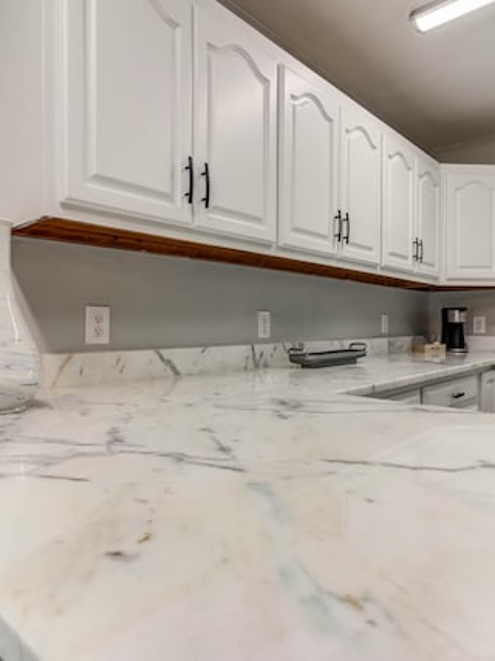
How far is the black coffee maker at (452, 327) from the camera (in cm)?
314.5
